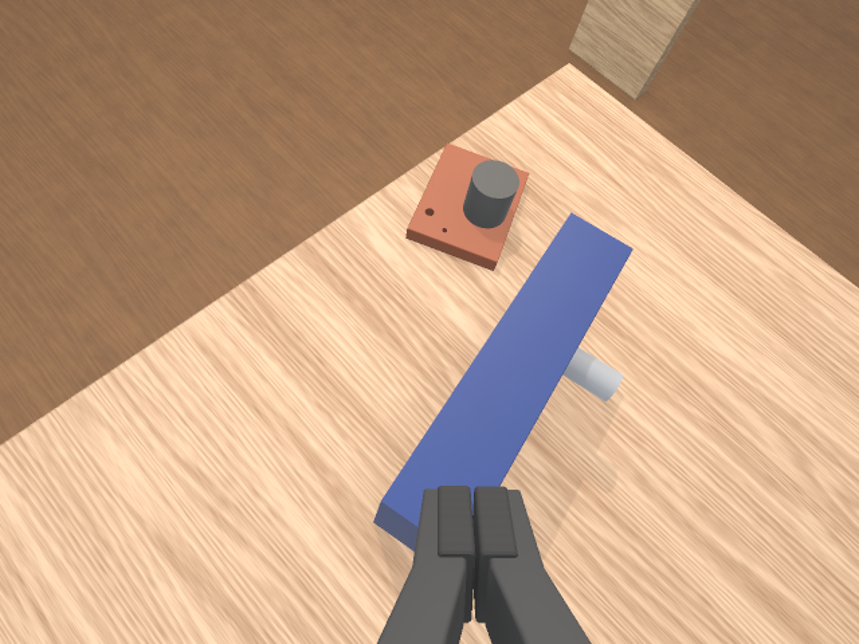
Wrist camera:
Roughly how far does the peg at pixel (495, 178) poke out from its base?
38 millimeters
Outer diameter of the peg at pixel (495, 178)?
35 millimeters
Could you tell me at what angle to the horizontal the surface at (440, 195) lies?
0 deg
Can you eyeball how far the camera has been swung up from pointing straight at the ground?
26 deg
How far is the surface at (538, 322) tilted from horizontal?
0 deg
